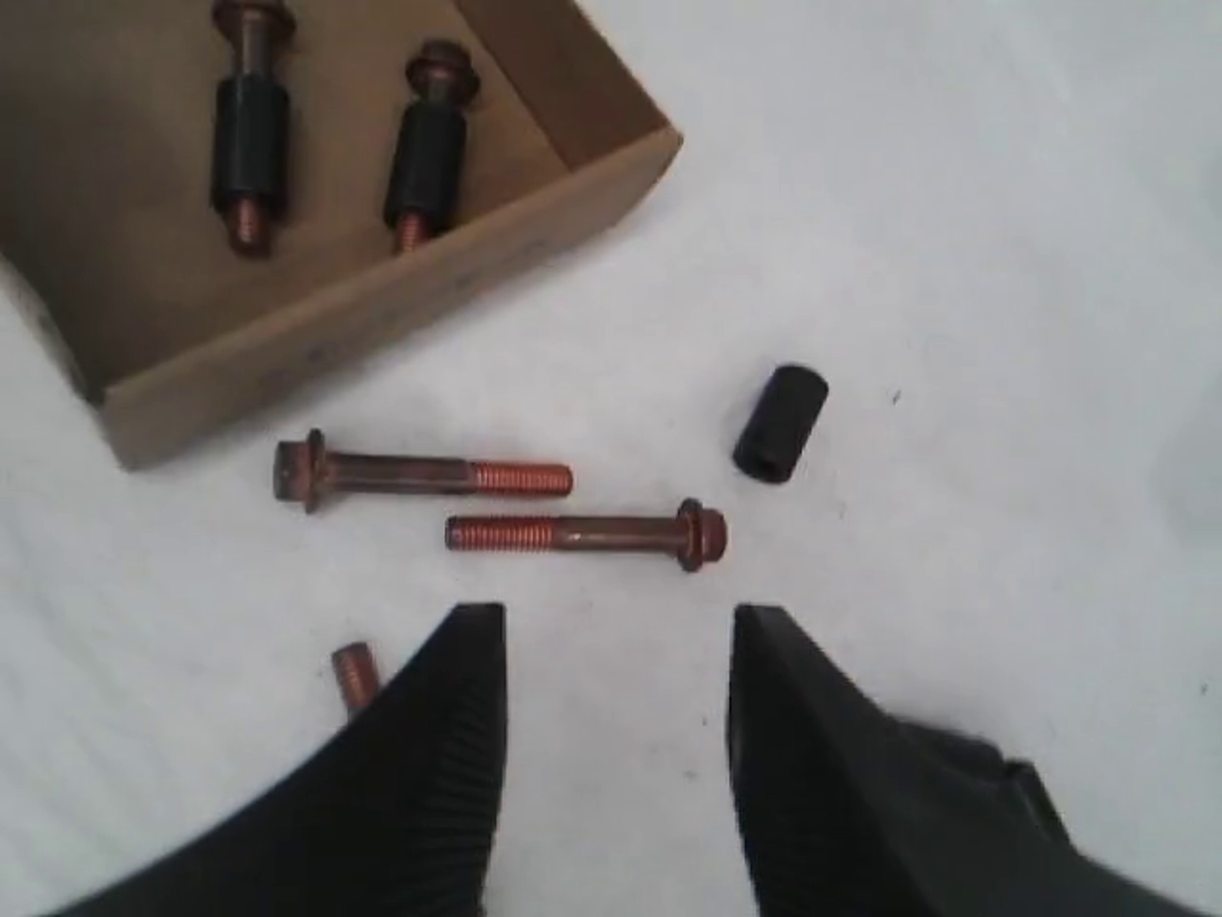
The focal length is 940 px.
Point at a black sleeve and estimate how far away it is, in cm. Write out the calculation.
Pixel: (781, 423)
Endpoints: (755, 477), (805, 368)
Apparent size = sqrt((805 - 755)^2 + (477 - 368)^2) = 120 px
True size ≈ 3.6 cm
Depth = focal length * true size / apparent size = 940 * 3.6 / 120 = 28.2 cm
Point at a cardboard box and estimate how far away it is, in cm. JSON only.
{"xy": [384, 316], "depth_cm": 22.0}
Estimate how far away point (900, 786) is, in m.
0.08
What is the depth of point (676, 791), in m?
0.25
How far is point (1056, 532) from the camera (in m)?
0.32
